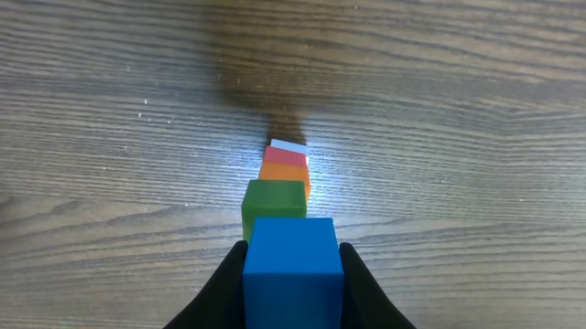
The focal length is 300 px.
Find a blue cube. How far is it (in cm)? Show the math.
Pixel: (294, 273)
Opposite edges: (243, 273), (342, 273)
Apparent size = 342 - 243 = 99 px
Physical size ≈ 2.6 cm
Distance = focal length * physical size / apparent size = 300 * 2.6 / 99 = 7.9 cm
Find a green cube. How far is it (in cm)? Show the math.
Pixel: (284, 199)
Opposite edges: (242, 211), (306, 211)
Apparent size = 306 - 242 = 64 px
Physical size ≈ 2.6 cm
Distance = focal length * physical size / apparent size = 300 * 2.6 / 64 = 12.2 cm
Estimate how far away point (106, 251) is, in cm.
24.4
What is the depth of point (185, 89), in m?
0.202
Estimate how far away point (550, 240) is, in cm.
24.5
